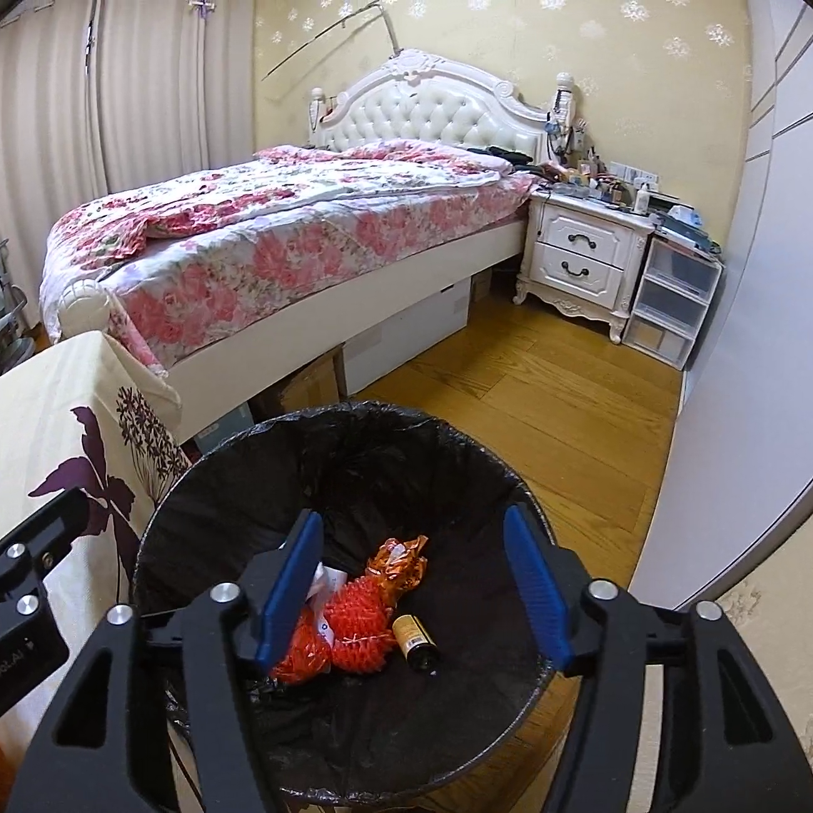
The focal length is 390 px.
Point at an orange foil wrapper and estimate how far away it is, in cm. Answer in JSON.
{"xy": [398, 566], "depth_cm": 29.6}
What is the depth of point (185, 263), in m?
0.531
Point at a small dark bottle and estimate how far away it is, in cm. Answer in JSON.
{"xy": [423, 656], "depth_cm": 23.5}
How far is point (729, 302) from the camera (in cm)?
98.2
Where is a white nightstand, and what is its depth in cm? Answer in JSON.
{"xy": [582, 261], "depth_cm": 138.0}
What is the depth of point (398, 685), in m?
0.217
